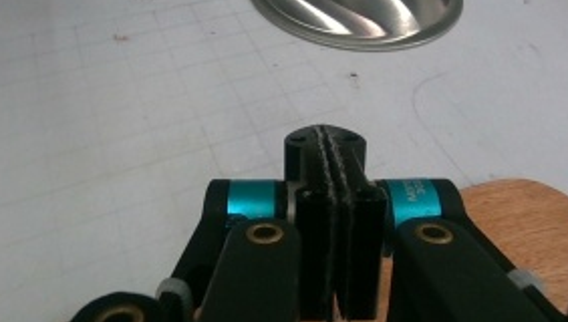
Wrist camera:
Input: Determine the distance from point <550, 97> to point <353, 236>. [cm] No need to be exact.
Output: Roughly 21 centimeters.
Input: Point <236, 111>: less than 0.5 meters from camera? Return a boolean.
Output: True
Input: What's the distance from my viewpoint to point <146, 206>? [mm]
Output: Roughly 181 millimeters.
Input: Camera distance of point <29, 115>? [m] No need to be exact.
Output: Roughly 0.21 meters.
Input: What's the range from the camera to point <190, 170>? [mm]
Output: Roughly 193 millimeters.
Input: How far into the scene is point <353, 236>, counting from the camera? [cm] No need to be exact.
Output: Roughly 7 centimeters.
